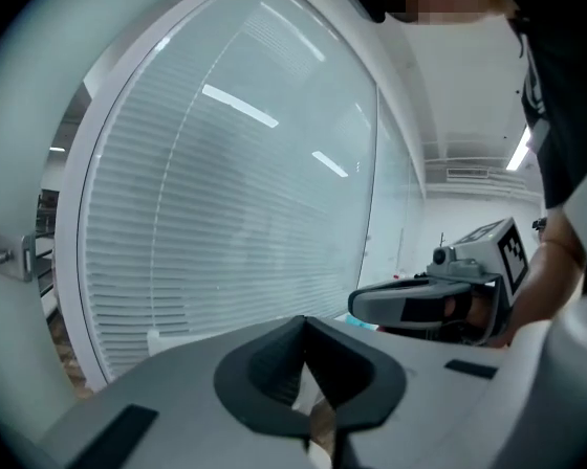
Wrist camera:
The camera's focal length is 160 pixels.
Q1. Does the surface at x=266, y=253 lie beyond 300 millimetres of the camera?
A1. Yes

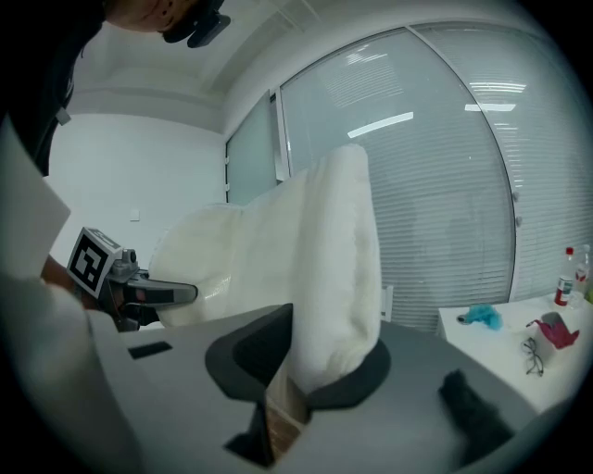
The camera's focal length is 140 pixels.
Q2. Does the surface at x=223, y=202 lie beyond 800 millimetres of the camera?
A2. Yes

